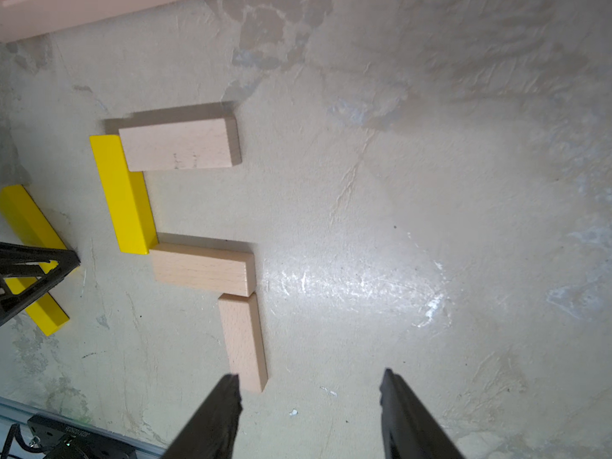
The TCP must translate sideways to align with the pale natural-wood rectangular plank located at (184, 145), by 3.5 inches left.
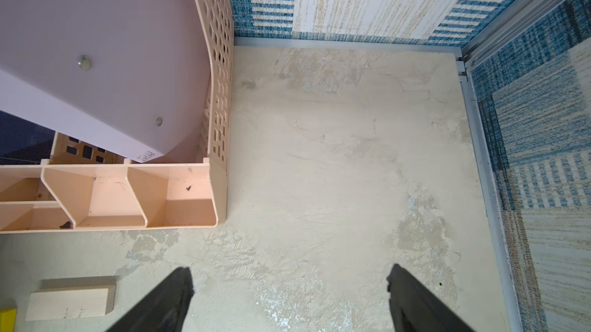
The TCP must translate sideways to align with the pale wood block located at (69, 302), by 10.6 inches left.
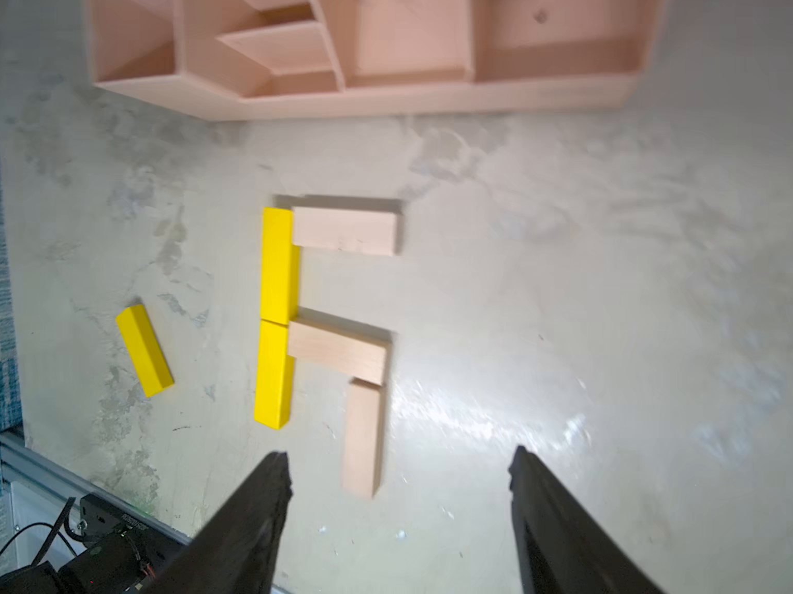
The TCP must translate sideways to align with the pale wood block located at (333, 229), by 2.1 inches left.
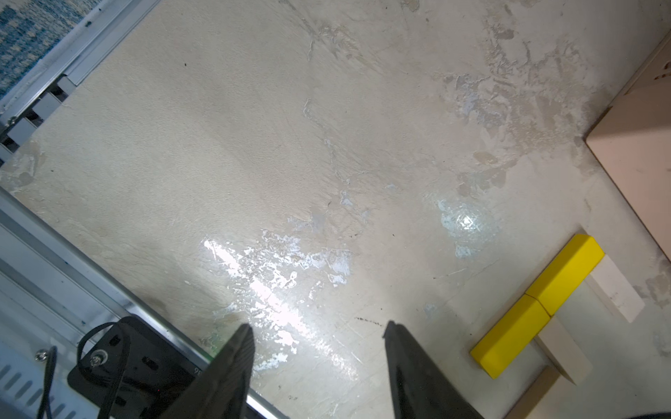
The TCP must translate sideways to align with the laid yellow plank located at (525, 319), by 8.4 inches right.
